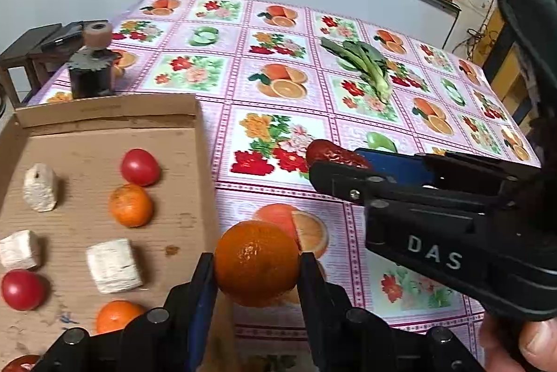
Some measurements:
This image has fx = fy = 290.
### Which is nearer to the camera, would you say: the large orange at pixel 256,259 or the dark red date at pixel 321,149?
The large orange.

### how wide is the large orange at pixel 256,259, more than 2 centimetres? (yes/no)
Yes.

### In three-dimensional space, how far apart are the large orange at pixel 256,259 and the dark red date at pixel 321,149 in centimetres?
8.7 centimetres.

